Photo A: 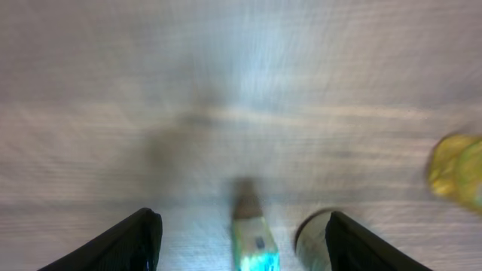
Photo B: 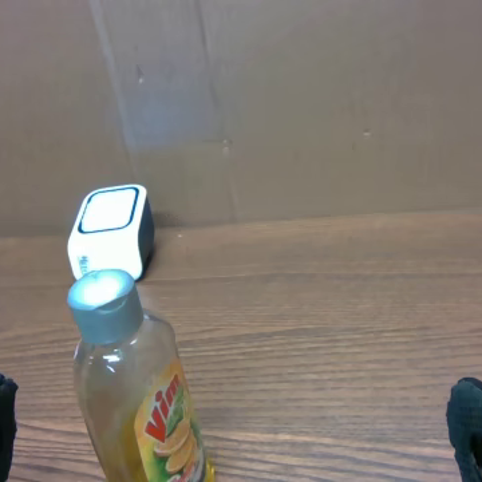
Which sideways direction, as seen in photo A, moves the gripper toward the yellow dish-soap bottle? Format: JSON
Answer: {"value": "right"}
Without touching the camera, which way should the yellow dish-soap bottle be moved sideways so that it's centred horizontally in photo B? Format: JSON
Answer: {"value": "right"}
